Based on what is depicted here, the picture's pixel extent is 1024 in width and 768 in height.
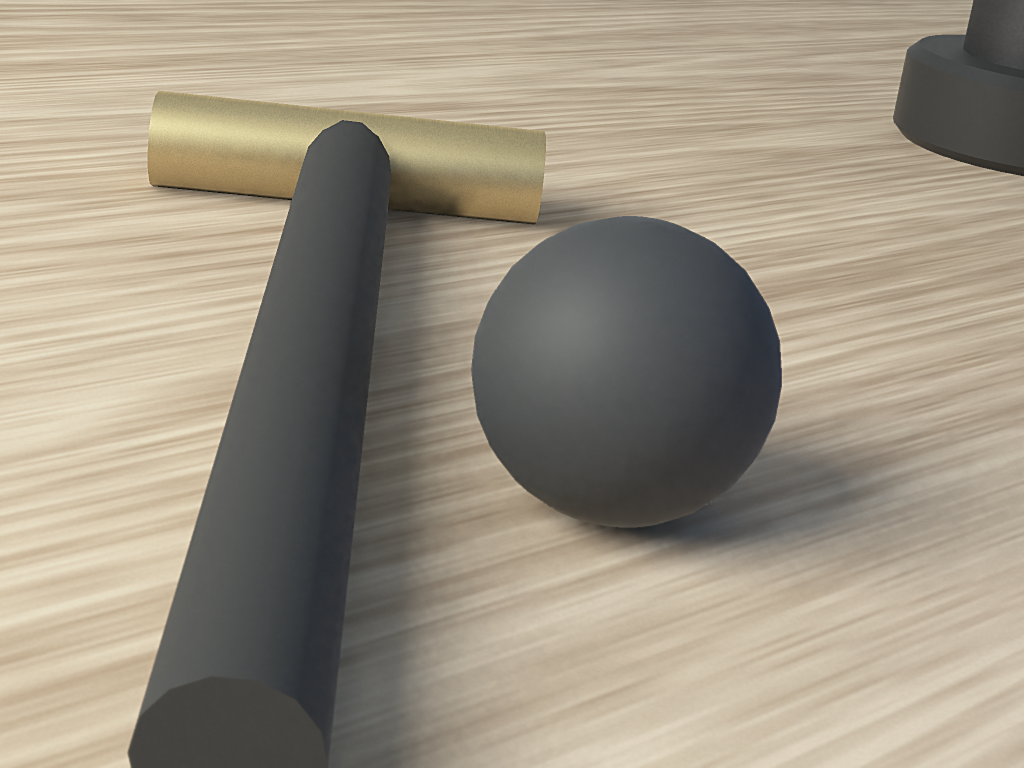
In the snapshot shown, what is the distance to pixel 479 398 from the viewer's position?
29.6 cm

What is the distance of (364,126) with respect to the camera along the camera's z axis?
0.462 m

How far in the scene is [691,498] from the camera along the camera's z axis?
0.950 feet

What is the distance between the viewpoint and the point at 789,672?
0.268 meters

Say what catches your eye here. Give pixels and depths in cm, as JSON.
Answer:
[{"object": "hammer", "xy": [297, 409], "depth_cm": 27.8}]

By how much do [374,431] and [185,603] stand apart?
113 millimetres

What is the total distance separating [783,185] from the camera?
0.555 m

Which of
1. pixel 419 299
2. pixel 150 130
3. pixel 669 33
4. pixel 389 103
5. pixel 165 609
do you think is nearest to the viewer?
pixel 165 609

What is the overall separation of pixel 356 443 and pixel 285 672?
3.27 inches

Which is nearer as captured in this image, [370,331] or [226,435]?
[226,435]

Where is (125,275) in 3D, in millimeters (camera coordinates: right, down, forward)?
(-94, -26, 402)

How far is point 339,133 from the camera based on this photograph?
45.0cm

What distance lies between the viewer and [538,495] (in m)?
0.296

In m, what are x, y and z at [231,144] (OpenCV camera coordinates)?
(-0.078, -0.066, 0.457)

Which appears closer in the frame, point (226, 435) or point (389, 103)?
point (226, 435)

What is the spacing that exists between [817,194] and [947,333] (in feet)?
0.416

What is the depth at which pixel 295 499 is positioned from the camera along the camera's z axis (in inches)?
9.80

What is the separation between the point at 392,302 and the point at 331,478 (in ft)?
0.484
